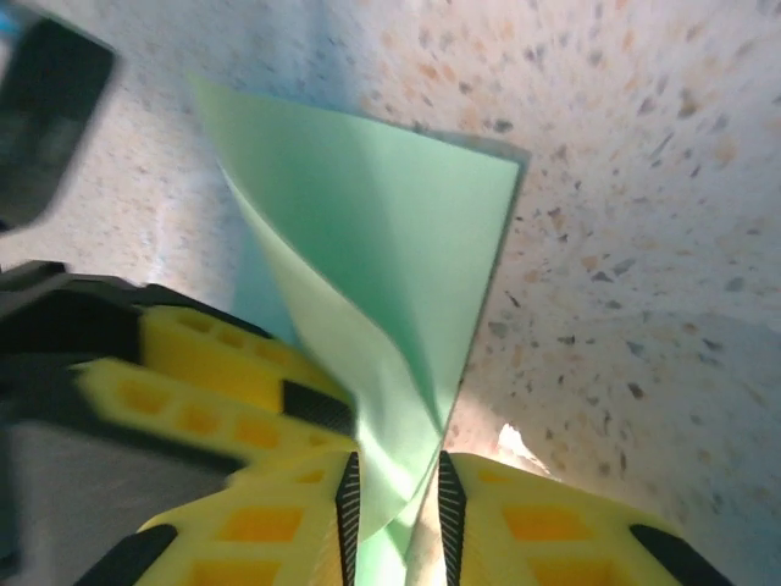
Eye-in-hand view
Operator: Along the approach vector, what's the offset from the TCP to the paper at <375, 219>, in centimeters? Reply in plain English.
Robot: Moving straight along its axis, the tool tip reaches the level of the paper at <375, 219> after 4.5 centimeters.
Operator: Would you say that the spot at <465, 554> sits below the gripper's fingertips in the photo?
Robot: Yes.
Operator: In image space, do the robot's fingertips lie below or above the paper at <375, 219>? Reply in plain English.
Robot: The robot's fingertips appear below the paper at <375, 219> in the photo.
